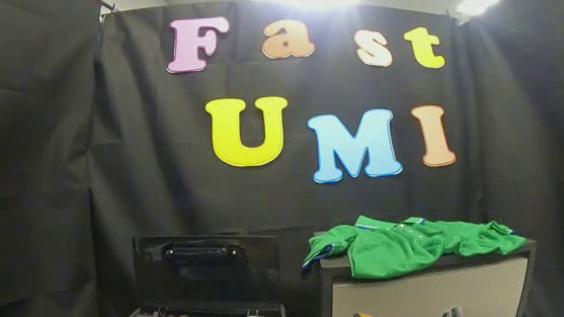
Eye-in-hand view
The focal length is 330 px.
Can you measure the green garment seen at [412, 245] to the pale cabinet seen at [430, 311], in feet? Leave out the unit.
0.4
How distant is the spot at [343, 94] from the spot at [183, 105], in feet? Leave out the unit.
2.1
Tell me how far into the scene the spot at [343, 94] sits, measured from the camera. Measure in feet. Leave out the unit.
4.4
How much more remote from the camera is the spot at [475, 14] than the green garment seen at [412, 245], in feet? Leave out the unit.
2.9
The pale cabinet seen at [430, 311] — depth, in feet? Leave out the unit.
1.5
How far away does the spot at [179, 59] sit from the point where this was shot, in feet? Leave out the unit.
4.2
